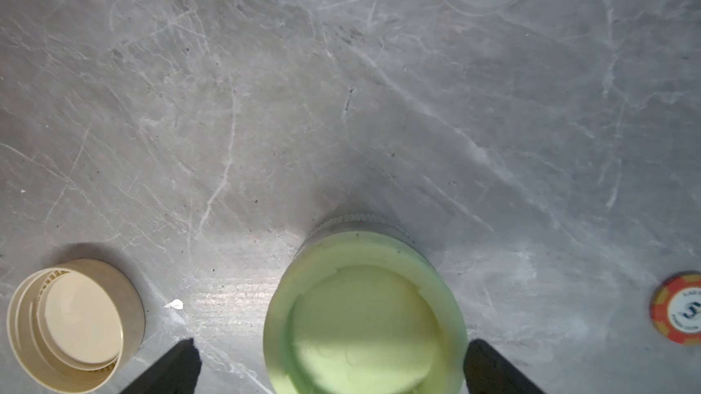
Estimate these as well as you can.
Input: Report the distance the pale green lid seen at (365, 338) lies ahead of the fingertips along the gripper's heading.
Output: 15 mm
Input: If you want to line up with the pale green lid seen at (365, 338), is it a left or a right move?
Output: Right
